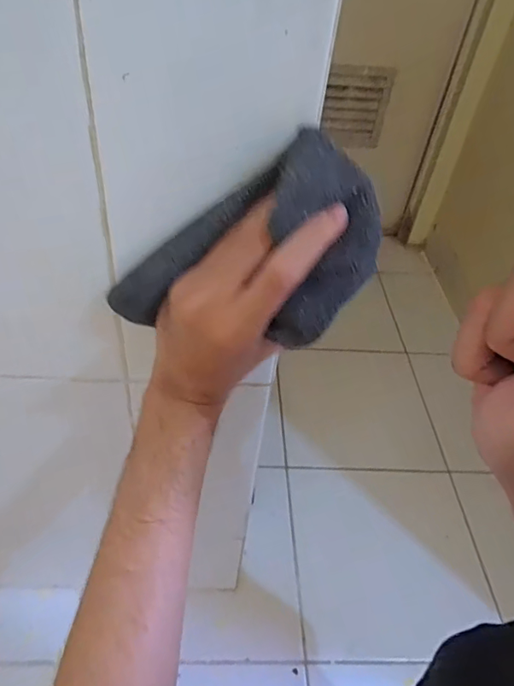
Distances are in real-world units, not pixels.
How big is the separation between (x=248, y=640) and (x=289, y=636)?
57 millimetres

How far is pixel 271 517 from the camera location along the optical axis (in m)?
0.82

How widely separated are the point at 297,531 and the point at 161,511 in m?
0.56

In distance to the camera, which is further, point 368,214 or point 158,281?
point 158,281

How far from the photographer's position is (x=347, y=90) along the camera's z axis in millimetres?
1169

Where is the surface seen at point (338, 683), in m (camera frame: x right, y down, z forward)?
(0.105, 0.442, 0.655)

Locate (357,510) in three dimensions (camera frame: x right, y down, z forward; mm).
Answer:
(157, 264, 793)

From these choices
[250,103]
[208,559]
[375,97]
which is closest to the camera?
[250,103]

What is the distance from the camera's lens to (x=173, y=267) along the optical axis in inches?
11.19

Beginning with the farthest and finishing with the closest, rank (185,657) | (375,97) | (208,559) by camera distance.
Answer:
(375,97)
(208,559)
(185,657)

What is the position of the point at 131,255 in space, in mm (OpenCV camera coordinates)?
(-75, -53, 293)

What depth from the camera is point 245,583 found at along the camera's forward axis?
2.440 feet

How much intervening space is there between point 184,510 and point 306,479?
0.59 meters

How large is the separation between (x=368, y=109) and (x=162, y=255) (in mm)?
1079

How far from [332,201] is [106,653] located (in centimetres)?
26.1

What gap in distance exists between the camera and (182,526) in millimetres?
293

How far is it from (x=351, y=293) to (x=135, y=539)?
0.596 ft

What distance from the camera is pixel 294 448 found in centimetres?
90.5

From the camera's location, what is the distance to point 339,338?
1.03 metres

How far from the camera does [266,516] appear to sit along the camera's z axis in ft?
2.68

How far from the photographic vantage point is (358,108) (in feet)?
3.91

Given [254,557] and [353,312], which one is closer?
[254,557]

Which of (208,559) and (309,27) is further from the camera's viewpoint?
(208,559)
